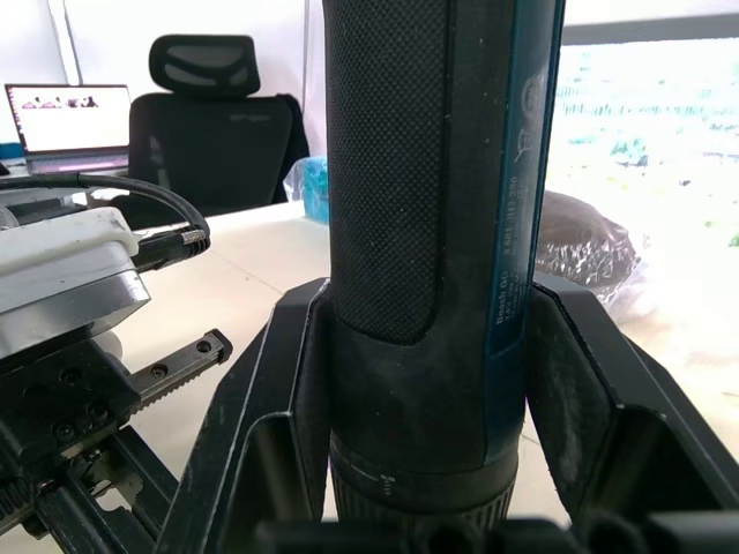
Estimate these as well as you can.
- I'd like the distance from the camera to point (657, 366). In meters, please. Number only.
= 0.062
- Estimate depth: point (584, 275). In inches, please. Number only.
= 16.0
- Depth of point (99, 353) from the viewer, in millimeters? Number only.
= 144
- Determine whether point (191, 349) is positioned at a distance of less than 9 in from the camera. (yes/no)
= Yes
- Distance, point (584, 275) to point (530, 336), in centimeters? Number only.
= 36.8
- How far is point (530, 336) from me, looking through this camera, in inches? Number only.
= 3.1
